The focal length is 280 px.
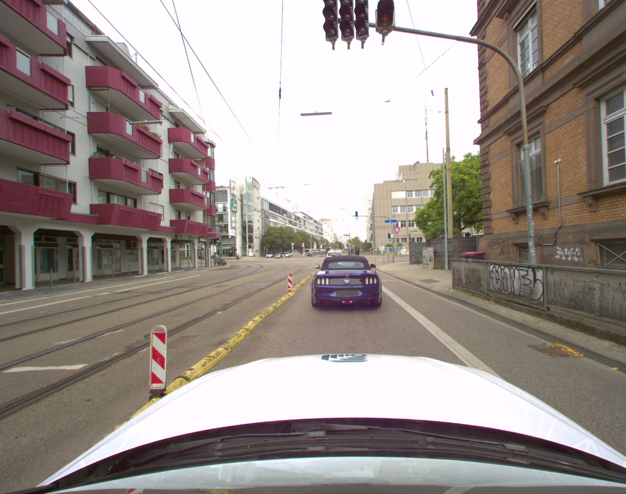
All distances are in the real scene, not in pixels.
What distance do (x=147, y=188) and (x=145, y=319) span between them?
16.9 metres

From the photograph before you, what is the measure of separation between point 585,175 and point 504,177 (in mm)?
3569

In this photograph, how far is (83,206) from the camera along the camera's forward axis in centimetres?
1793

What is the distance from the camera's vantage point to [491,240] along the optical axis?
11.0 m

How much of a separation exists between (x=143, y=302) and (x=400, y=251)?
208ft

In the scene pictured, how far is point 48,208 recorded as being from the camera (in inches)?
569

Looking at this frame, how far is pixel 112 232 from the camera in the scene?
20.0 metres

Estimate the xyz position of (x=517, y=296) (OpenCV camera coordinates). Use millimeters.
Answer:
(4574, 1083, 5736)

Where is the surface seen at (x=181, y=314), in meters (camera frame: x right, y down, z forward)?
(-3.18, 1.66, 7.22)

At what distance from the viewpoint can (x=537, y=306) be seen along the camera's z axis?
16.8 ft

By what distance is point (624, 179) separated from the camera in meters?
5.95

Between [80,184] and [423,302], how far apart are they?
20119 millimetres

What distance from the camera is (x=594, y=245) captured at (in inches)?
252

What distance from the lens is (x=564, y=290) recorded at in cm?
450

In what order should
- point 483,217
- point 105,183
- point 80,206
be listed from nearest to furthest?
1. point 483,217
2. point 80,206
3. point 105,183

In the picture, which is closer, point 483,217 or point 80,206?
point 483,217

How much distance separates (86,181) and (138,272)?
744 centimetres

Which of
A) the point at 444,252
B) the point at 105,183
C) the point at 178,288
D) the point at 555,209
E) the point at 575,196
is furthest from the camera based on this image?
the point at 105,183

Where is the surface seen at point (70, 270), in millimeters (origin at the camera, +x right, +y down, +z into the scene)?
(-16743, 1656, 21341)

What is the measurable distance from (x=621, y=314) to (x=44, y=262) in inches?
1053

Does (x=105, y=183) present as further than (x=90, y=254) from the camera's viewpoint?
Yes

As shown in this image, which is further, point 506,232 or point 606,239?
point 506,232

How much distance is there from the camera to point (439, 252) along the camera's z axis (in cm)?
1675
